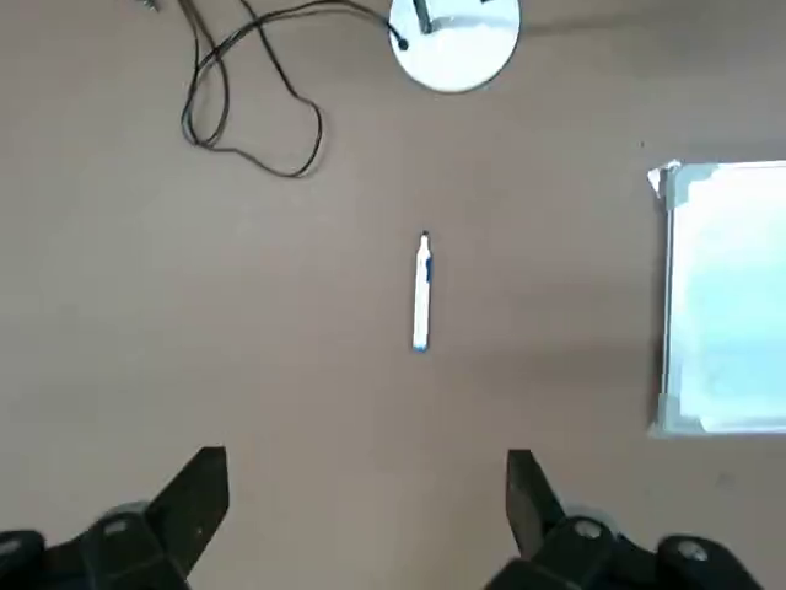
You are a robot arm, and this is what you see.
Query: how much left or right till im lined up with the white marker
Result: 1.4 inches to the right
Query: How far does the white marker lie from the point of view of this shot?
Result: About 21.3 inches
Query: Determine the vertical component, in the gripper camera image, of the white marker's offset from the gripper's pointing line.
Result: 2.1 inches up
